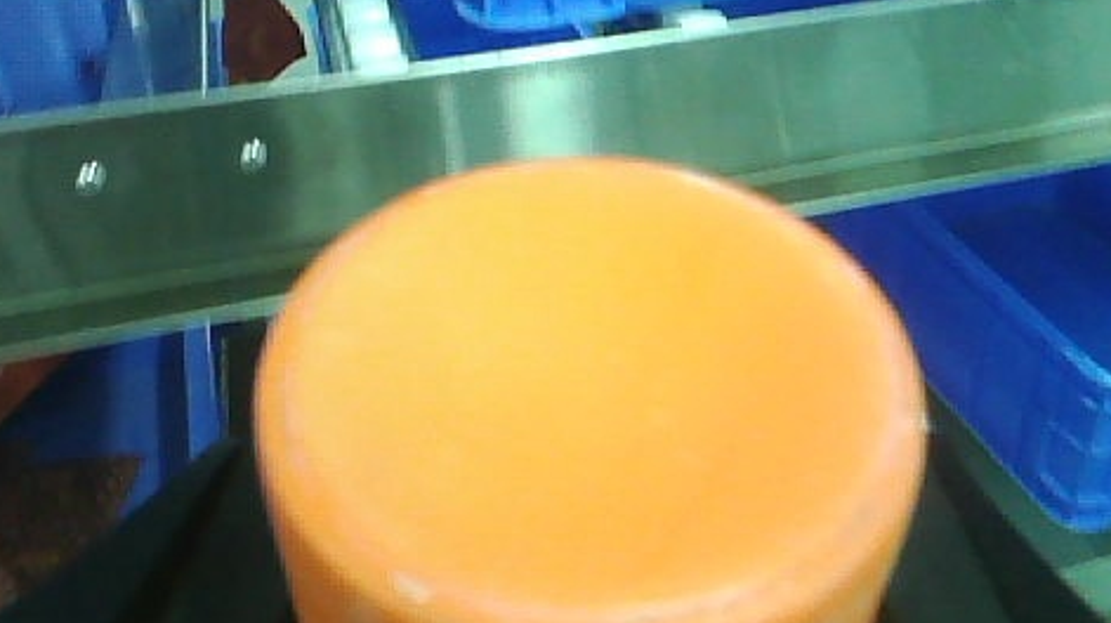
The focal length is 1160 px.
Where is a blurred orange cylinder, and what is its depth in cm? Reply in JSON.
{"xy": [588, 444], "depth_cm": 7.6}
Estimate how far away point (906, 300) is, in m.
1.066
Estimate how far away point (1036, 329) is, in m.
0.909
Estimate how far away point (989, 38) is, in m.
0.534
